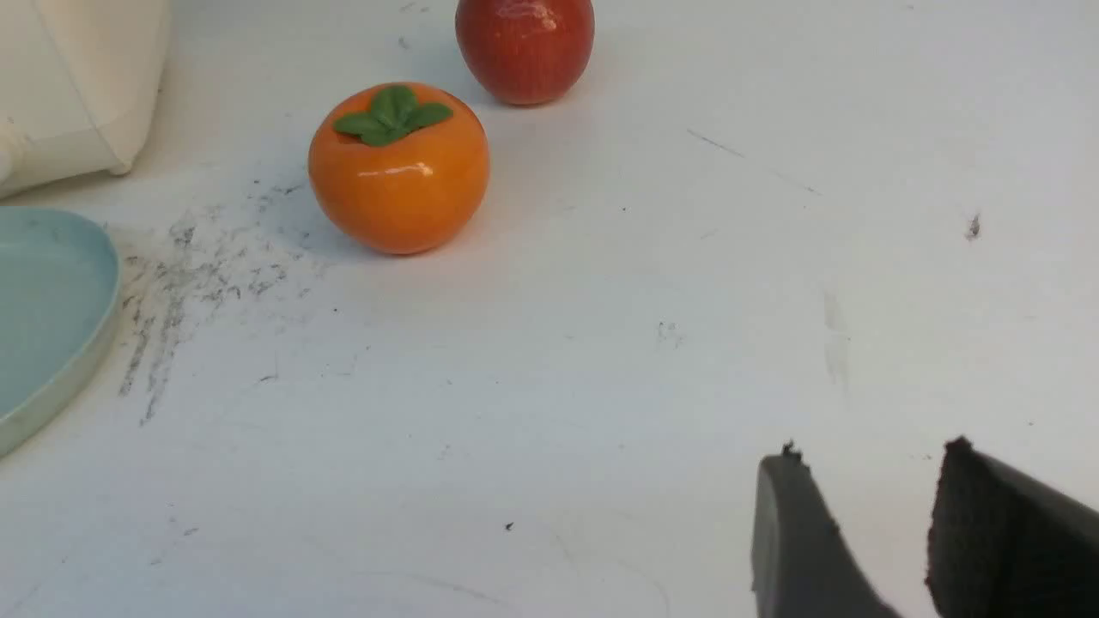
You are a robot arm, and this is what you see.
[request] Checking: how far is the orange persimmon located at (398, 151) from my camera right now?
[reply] 33.1 centimetres.
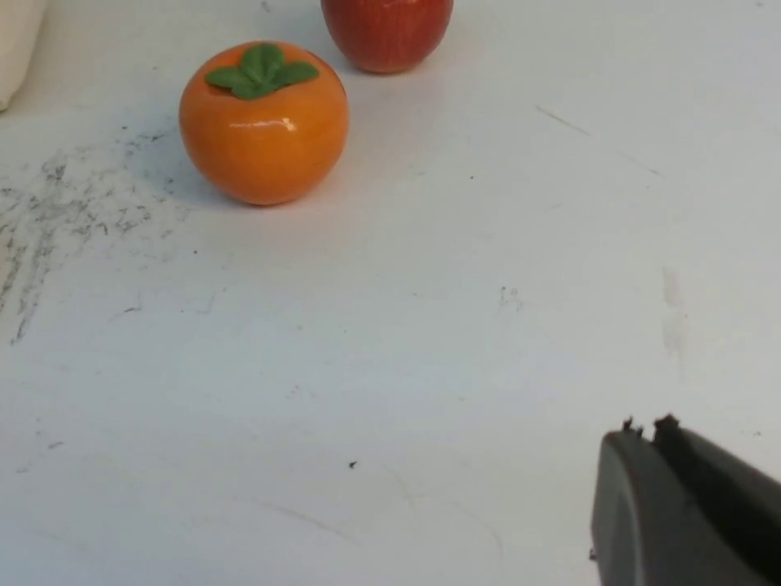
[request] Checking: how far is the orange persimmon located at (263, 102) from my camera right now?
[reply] 33.0 centimetres.
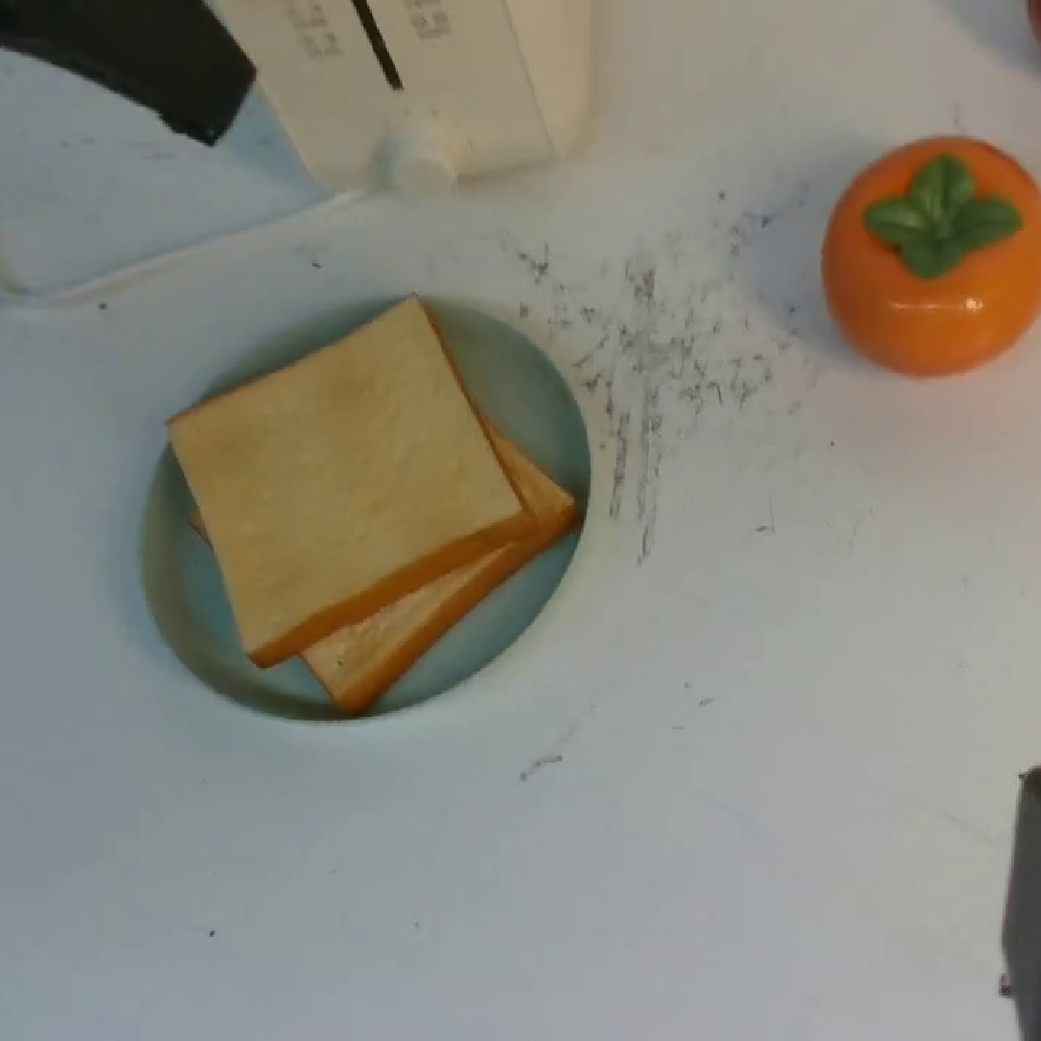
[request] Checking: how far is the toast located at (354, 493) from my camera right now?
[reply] 49.5 centimetres.
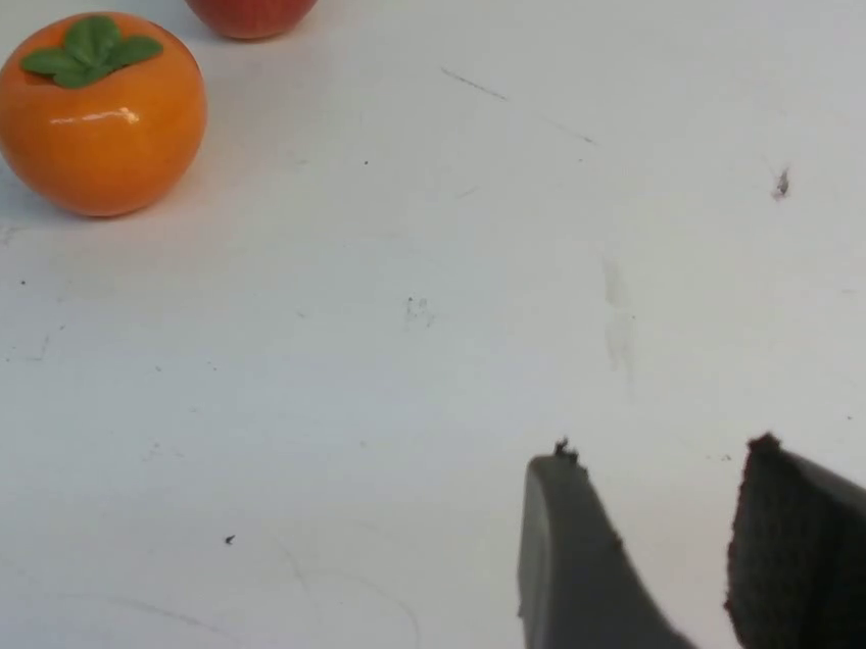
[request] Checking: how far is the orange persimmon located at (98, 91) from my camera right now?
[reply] 33.1 centimetres.
